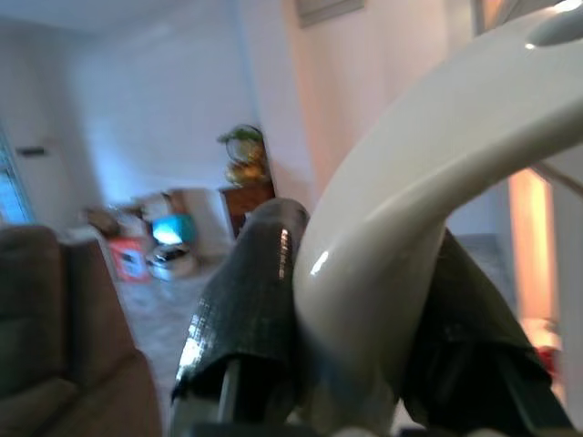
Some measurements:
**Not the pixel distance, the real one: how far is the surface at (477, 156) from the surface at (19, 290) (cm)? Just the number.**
108.8

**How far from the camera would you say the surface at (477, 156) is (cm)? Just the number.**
5.8

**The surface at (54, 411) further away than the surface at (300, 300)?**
yes

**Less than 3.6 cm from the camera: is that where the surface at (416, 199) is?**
no

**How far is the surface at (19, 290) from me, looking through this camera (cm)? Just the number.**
88.4

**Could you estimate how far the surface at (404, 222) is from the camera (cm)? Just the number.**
6.3

